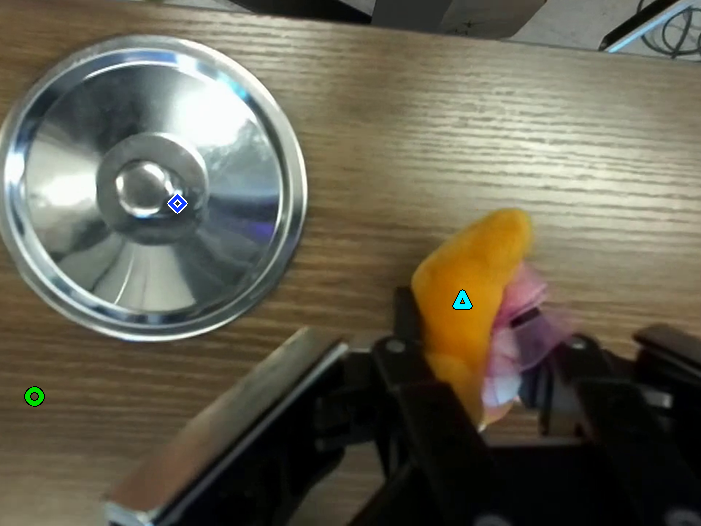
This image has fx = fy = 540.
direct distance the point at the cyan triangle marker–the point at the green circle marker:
14.4 centimetres.
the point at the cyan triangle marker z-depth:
13.7 centimetres.
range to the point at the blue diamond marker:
17.9 centimetres.
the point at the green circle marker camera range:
18.1 centimetres.
